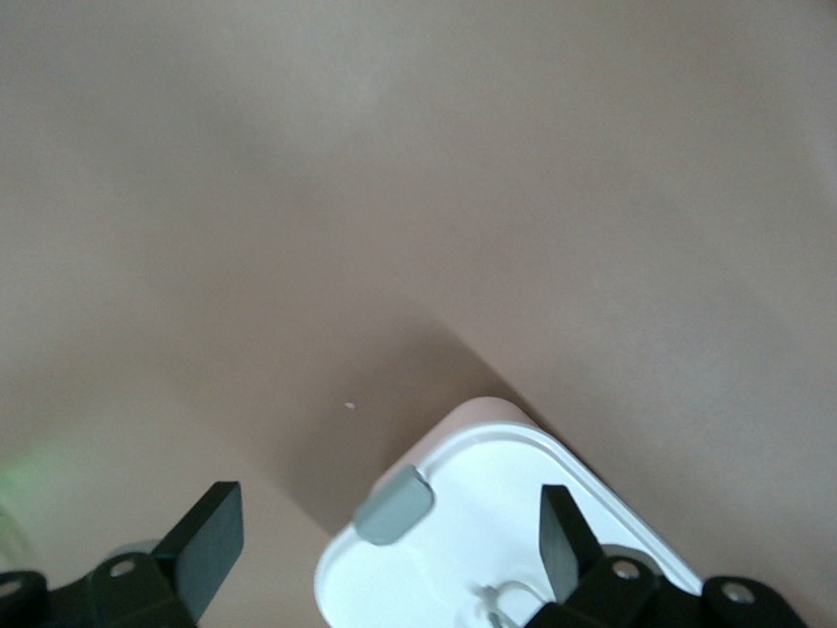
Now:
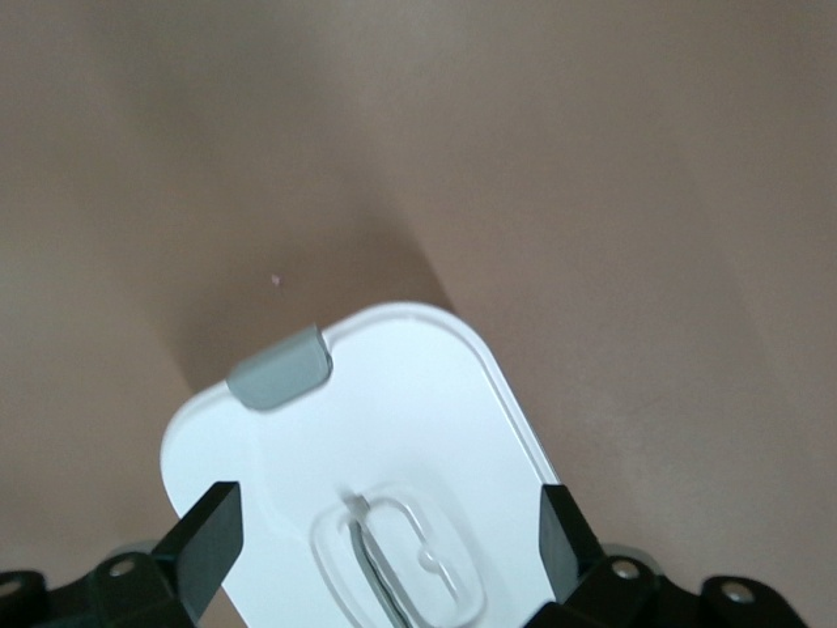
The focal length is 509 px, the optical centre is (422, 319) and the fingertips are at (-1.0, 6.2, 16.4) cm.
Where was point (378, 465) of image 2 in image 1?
[496, 558]
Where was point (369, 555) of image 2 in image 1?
out of view
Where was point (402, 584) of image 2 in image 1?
out of view
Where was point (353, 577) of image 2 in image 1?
out of view
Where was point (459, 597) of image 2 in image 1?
out of view
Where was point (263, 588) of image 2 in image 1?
out of view
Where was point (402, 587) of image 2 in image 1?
out of view
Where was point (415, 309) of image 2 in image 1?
[485, 428]
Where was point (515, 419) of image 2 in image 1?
[599, 493]
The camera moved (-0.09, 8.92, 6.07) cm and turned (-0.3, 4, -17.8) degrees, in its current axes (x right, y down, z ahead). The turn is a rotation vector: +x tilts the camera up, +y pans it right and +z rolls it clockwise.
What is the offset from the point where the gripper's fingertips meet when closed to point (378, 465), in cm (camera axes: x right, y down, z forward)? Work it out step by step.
Match in image 1: (496, 558)
Lens distortion: small
Corrected for the turn = (496, 558) rotated by (0.3, -4, 17.8) degrees = (385, 560)
Disparity in y = 560 - 465 = 95 px
Pixels from centre = 560 - 319 = 241 px
Depth = (focal length * move down - pixels from centre * move ahead) / disparity = (509 * 8.92 - 241 * 6.07) / 95 = (4540.28 - 1462.87) / 95 = 3077.41 / 95 = 32.4 cm
Right of the camera = (x - centre x) * depth / focal length = (378 - 422) * 32.4 / 509 = -2.8 cm
Down from the camera = (y - centre y) * depth / focal length = (465 - 319) * 32.4 / 509 = 9.3 cm
Offset = (right, down, depth) - fingertips = (-2.8, 9.3, 32.4) - (-1.0, 6.2, 16.4) = (-1.8, 3.1, 16.0) cm
Is that point where the fingertips would close? no
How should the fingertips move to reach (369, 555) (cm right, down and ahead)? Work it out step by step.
Match in image 1: out of view, so can't triangulate
Depth by eye ≈ 33.0 cm
Right of the camera = (x - centre x) * depth / focal length = (369 - 422) * 33.0 / 509 = -3.4 cm
Down from the camera = (y - centre y) * depth / focal length = (555 - 319) * 33.0 / 509 = 15.3 cm
Offset = (right, down, depth) - fingertips = (-3.4, 15.3, 33.0) - (-1.0, 6.2, 16.4) = (-2.4, 9.1, 16.6) cm
Is that point where the fingertips would close? no
